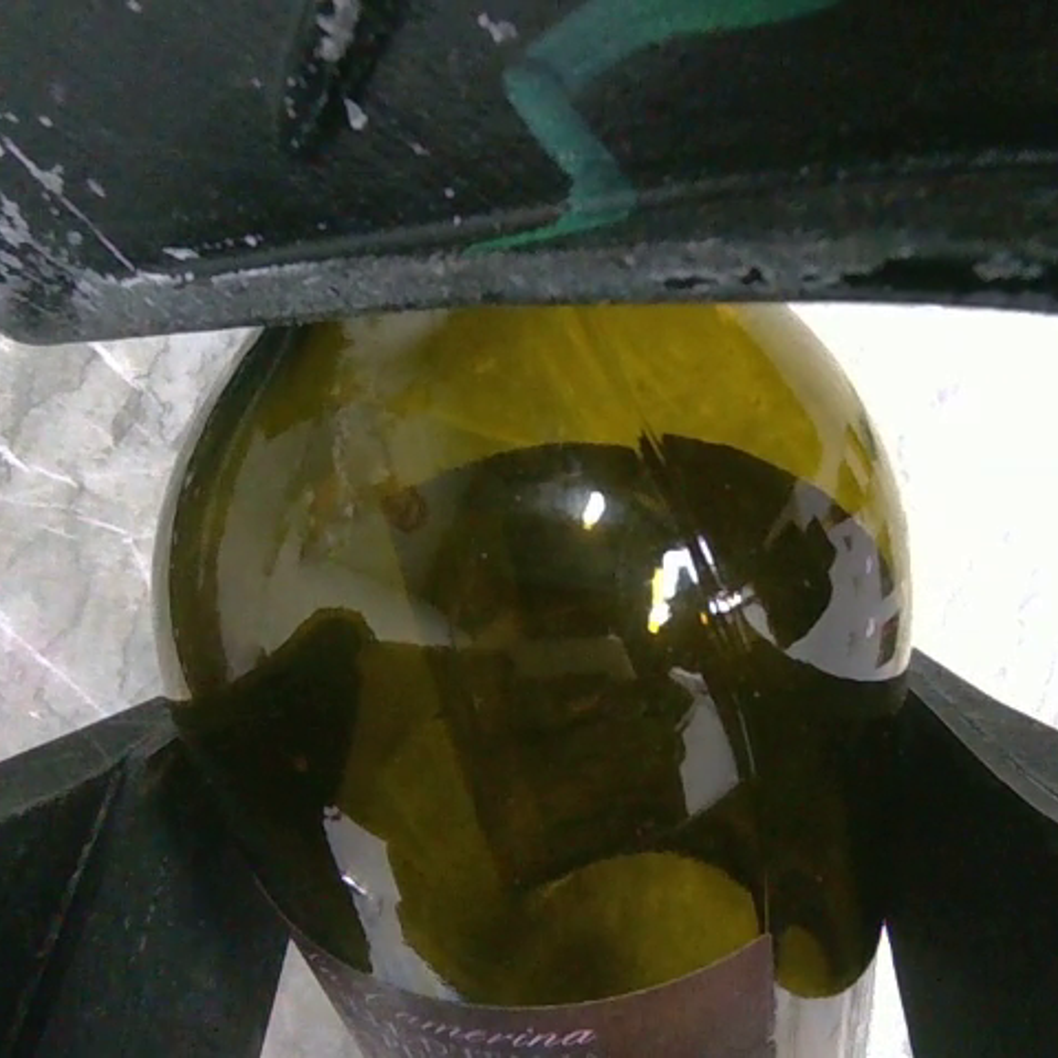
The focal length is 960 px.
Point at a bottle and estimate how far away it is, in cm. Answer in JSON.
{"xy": [536, 560], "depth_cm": 7.4}
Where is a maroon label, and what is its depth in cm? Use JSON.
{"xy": [697, 1015], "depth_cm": 8.6}
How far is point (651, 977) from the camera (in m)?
0.083
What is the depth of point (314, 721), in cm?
7.9
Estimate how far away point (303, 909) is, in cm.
8.8
